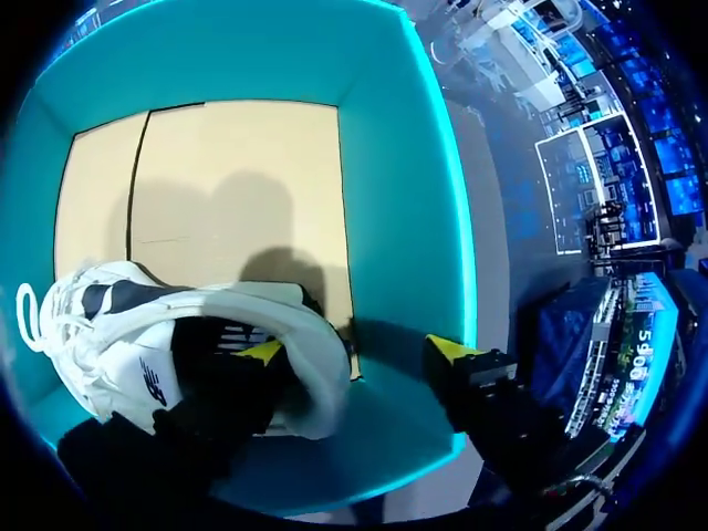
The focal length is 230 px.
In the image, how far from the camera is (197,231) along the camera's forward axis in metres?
0.164

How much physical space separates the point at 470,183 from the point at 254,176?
28.3 cm

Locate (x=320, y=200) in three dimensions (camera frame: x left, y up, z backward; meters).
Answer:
(0.035, 0.050, -0.209)

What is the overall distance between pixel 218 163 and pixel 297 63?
11.2 cm

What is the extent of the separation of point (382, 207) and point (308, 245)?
0.081 m

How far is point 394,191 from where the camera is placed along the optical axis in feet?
0.447

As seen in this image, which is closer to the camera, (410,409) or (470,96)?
(410,409)

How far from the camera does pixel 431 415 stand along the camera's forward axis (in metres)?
0.109

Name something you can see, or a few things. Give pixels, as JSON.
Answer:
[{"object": "white shoe", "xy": [167, 333]}]

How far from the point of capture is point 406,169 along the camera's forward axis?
123 millimetres

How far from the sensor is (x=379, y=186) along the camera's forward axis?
0.152 metres

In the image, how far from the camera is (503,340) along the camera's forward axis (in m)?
0.317

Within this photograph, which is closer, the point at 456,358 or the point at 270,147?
the point at 456,358

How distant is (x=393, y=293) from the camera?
146 mm

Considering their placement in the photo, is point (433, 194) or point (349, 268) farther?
point (349, 268)

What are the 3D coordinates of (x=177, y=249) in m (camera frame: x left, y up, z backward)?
(0.154, 0.005, -0.156)

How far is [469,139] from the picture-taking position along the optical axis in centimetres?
31.7

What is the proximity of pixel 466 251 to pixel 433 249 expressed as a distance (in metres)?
0.019
